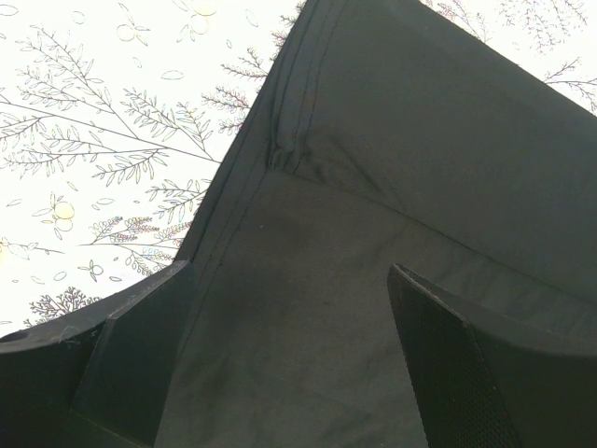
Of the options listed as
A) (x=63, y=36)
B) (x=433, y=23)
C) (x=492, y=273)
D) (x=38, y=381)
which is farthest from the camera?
(x=492, y=273)

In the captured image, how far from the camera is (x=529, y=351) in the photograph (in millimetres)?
62

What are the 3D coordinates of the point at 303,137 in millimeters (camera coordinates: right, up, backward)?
(7, 50, -202)

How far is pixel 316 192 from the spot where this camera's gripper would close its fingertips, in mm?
76

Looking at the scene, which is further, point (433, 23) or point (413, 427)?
point (413, 427)

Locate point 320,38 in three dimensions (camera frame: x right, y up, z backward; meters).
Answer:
(0.016, 0.101, -0.194)

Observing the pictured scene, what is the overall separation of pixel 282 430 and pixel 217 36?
0.799ft

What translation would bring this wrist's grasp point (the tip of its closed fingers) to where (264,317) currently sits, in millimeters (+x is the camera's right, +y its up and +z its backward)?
(-15, -37, -75)

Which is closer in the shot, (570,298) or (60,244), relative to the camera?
(60,244)

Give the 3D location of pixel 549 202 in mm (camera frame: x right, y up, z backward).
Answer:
(168, 16, -235)

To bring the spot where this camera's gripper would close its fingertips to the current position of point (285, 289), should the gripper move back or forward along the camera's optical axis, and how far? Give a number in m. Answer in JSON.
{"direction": "forward", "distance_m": 0.073}

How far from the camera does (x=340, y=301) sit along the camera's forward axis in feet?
0.75

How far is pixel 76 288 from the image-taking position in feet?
0.67

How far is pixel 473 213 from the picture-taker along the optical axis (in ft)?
0.75

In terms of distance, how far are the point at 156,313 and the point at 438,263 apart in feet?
0.60

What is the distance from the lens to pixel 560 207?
237mm

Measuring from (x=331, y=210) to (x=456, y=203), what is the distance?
0.260ft

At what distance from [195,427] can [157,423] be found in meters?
0.14

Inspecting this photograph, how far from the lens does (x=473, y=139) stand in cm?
21.8

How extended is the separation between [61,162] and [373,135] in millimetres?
170

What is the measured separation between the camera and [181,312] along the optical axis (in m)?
0.14

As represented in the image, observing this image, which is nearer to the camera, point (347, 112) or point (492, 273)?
point (347, 112)

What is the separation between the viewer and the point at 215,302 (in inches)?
8.56

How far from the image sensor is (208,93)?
19.3 cm

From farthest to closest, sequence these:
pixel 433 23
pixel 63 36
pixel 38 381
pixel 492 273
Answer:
pixel 492 273
pixel 433 23
pixel 63 36
pixel 38 381

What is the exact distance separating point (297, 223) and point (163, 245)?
0.08 m

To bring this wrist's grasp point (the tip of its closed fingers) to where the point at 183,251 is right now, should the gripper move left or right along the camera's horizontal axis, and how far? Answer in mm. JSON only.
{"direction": "left", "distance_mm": 60}
